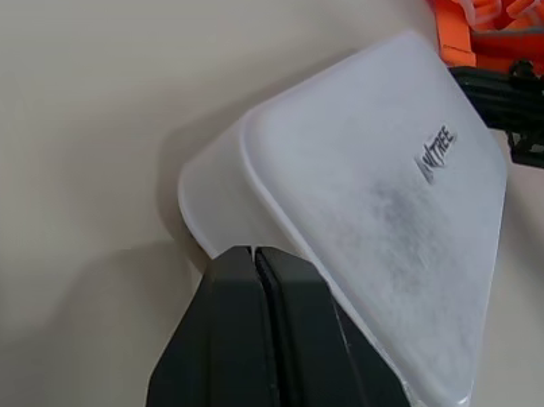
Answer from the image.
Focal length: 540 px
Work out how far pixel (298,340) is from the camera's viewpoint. 65 millimeters.
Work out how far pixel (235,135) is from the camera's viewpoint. 114 millimeters.
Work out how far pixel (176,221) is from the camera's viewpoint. 129 millimeters.
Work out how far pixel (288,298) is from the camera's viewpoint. 71 millimeters.
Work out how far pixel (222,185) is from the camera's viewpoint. 112 millimeters.
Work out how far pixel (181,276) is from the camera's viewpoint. 123 millimeters.
